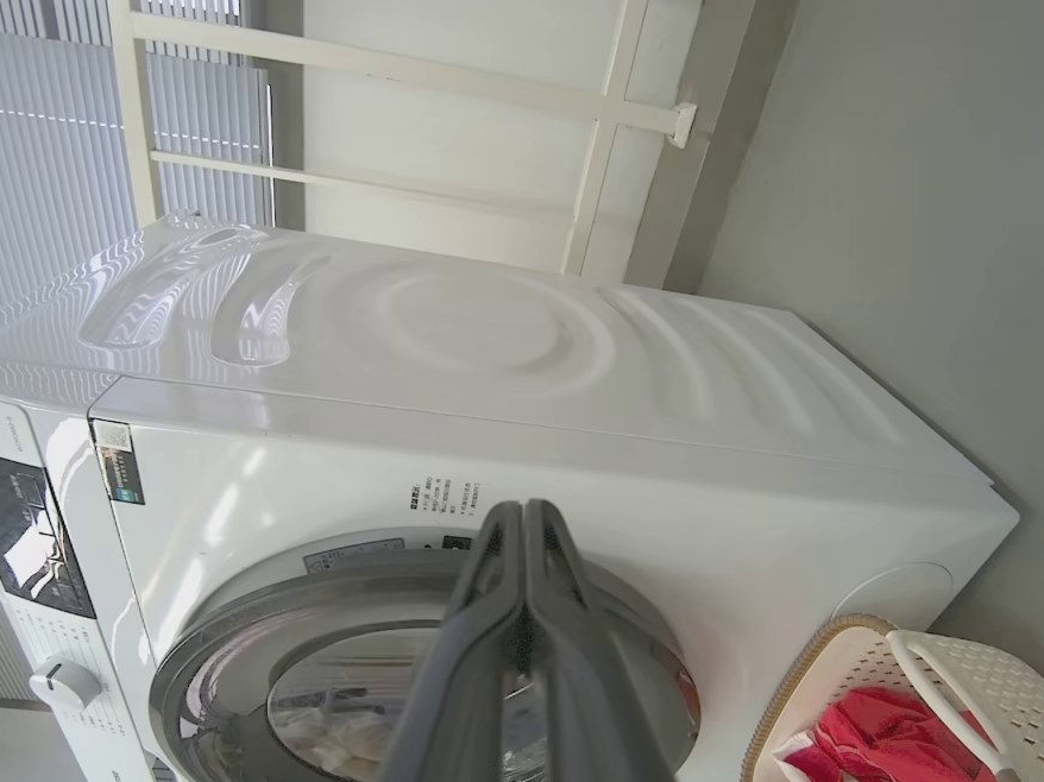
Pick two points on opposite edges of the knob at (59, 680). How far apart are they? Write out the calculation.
Actual span ≈ 5.5 cm
Endpoints: (42, 663), (84, 705)
Span in the image = √((84 − 42)² + (705 − 663)²) = 59 px
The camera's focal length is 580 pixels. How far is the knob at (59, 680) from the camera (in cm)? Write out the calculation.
Distance = focal length × actual span / span in the image = 580 × 5.5 / 59 = 54.1 cm
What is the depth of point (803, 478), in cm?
45.1
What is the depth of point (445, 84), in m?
1.143
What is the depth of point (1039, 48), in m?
0.507
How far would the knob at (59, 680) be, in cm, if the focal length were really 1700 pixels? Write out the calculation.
Distance = focal length × actual span / span in the image = 1700 × 5.5 / 59 = 158.5 cm
